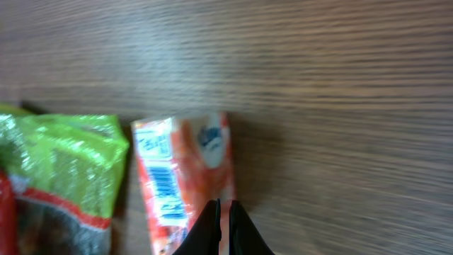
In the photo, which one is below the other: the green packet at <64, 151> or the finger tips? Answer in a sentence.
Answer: The finger tips appear below the green packet at <64, 151> in the photo.
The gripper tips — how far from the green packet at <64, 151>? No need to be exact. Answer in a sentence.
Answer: Right now, the green packet at <64, 151> is 15 centimetres from the gripper tips.
